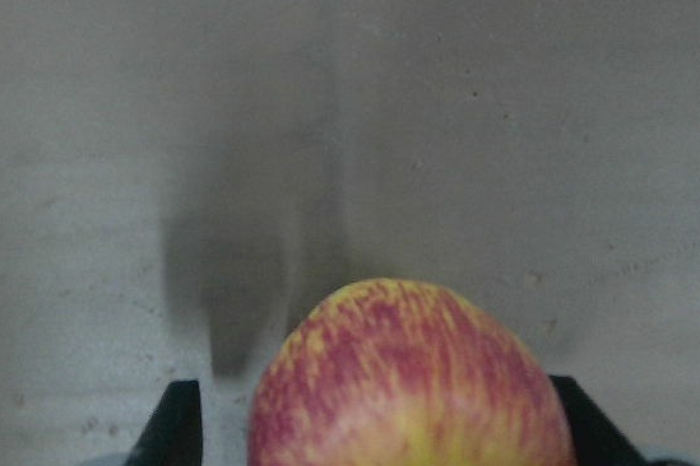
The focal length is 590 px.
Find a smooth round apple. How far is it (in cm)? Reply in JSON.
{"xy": [399, 387], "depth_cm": 10.3}
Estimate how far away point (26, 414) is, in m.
0.155
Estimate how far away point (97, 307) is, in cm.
15.2
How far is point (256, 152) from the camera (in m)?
0.149
